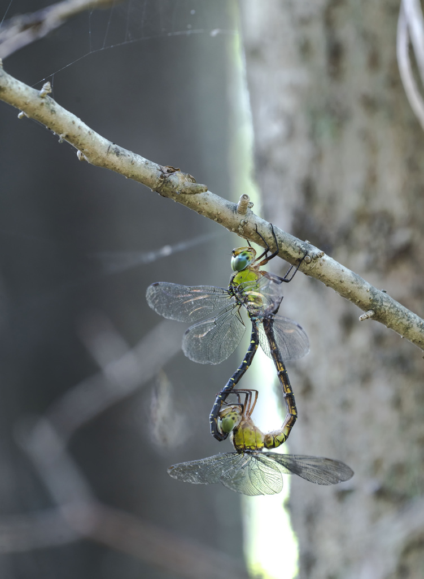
Operator: what depth is the mating pair of dragonflies at
Answer in inches.
Robot: 10.1 inches
Operator: Camera distance of pixel (373, 225)? Answer in inches.
Robot: 13.0 inches
Operator: Given pixel (357, 90) and pixel (196, 348), return the one closer to the camera.
Robot: pixel (196, 348)
Operator: Depth reading at the dragonfly @ (254, 459)? Answer in inches.
Robot: 9.7 inches
Operator: How far is pixel (375, 195) from me, looking through this camera? Answer in inches.
Robot: 13.0 inches
